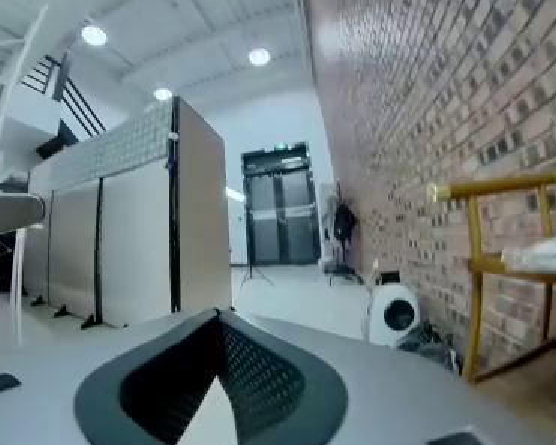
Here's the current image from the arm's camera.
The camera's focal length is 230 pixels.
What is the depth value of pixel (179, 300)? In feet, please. 4.3
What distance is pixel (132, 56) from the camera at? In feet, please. 13.7
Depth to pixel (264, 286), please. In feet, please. 11.4
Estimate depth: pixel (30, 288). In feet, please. 5.5
